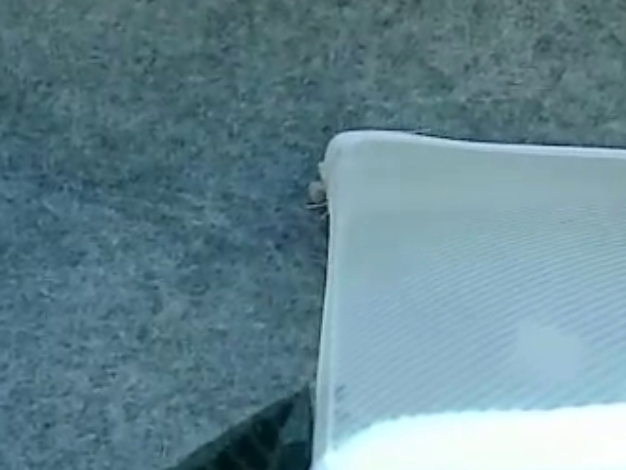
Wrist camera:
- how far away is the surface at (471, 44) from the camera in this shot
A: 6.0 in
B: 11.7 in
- B: 11.7 in
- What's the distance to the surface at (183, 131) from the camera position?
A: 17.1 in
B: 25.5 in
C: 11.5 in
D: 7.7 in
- C: 11.5 in
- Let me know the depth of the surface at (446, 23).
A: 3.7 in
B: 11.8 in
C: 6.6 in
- B: 11.8 in
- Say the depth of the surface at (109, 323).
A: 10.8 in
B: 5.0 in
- A: 10.8 in
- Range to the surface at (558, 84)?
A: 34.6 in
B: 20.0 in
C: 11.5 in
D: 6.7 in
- C: 11.5 in
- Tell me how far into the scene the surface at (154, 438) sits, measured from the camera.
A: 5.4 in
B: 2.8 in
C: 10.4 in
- C: 10.4 in
